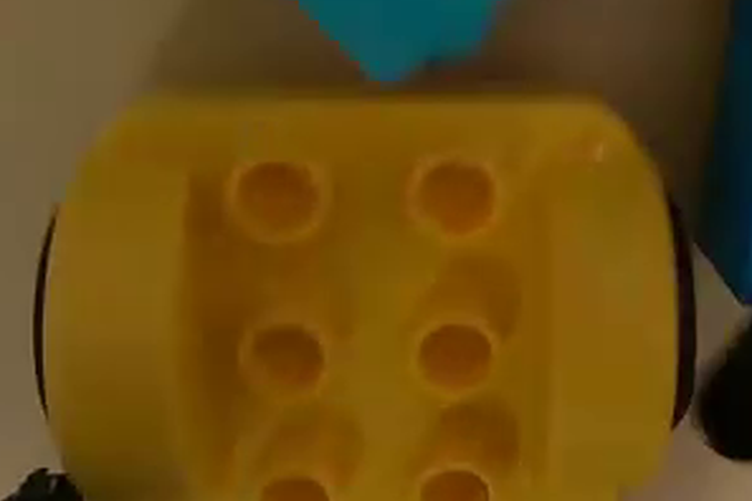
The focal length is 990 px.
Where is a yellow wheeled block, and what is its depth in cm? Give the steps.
Location: (434, 418)
Opposite edges: (54, 431), (669, 431)
Span in pixels = 669 − 54 = 615 px
Physical span ≈ 5.3 cm
Distance = focal length × physical span / span in pixels = 990 × 5.3 / 615 = 8.5 cm
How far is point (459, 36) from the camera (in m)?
0.087
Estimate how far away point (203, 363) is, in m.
0.086
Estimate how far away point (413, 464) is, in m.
0.089
